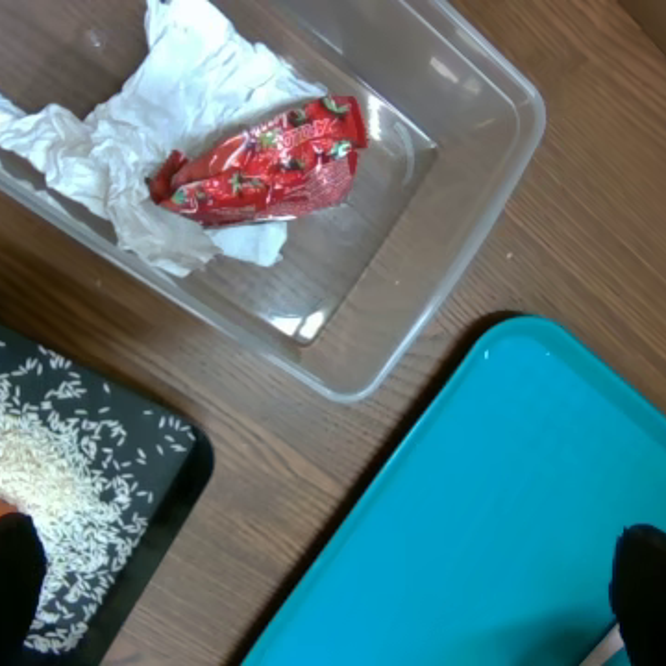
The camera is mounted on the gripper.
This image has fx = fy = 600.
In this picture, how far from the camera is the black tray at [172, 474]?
Measured from the camera, the black tray at [172, 474] is 369 mm away.

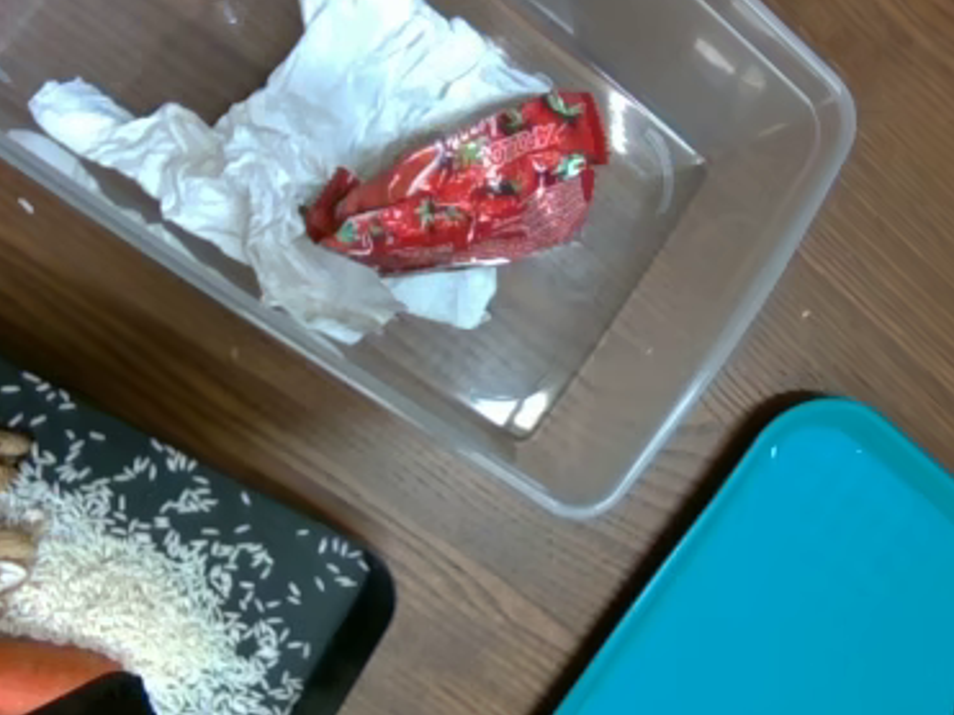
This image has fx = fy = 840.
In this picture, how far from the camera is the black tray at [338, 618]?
Measured from the camera, the black tray at [338, 618] is 368 mm away.

